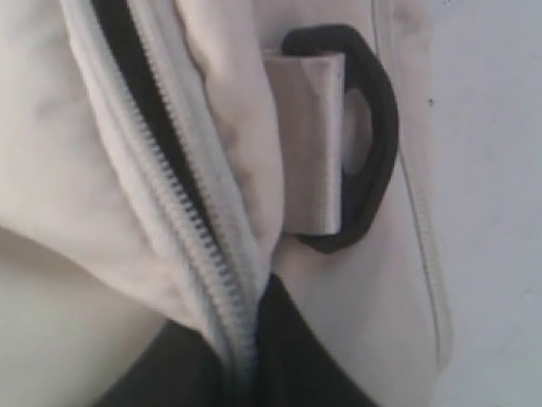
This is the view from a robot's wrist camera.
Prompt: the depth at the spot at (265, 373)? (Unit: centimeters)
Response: 8.5 centimetres

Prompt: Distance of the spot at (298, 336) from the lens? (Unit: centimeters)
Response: 9.3 centimetres

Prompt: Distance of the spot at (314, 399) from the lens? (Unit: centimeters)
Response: 7.7 centimetres

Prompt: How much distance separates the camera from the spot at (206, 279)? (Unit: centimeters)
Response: 9.9 centimetres

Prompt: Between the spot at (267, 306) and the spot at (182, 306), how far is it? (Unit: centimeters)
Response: 1.4 centimetres

